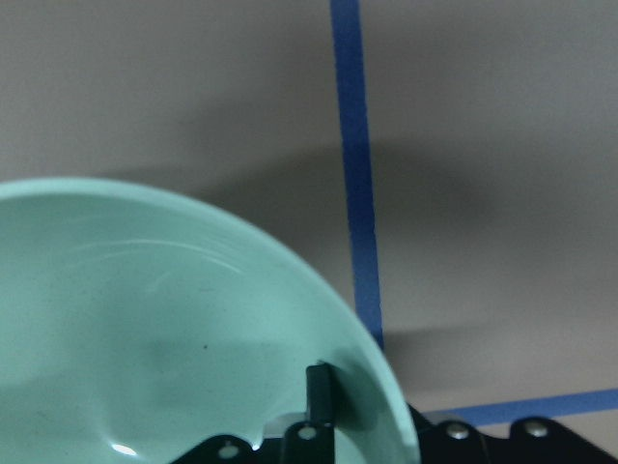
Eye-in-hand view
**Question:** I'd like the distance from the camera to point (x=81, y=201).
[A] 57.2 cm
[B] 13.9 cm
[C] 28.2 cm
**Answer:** B

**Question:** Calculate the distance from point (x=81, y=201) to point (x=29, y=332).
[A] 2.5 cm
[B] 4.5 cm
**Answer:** B

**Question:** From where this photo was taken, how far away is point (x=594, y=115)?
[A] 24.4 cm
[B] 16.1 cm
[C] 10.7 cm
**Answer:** B

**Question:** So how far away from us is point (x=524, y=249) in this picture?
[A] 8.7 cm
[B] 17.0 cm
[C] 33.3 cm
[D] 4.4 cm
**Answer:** B

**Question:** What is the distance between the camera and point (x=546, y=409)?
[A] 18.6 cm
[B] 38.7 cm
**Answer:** A

